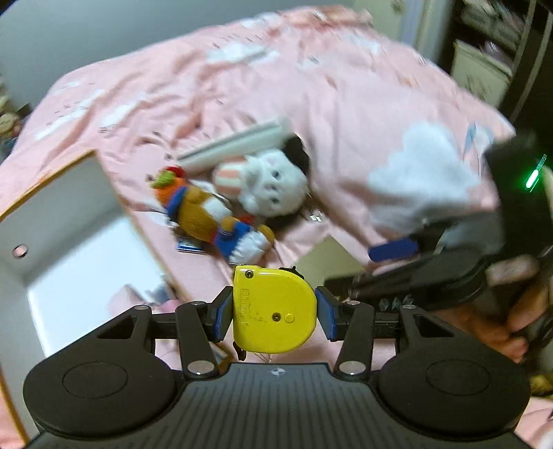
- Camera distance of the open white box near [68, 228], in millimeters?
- 290 mm
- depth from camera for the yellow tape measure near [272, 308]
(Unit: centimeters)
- 12.2 cm
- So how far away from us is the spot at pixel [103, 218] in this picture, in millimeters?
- 336 mm
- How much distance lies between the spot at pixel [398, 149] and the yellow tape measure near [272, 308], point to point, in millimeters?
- 217 mm
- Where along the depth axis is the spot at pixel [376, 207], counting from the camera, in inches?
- 10.6 in
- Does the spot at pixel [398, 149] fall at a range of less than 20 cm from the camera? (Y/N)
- N
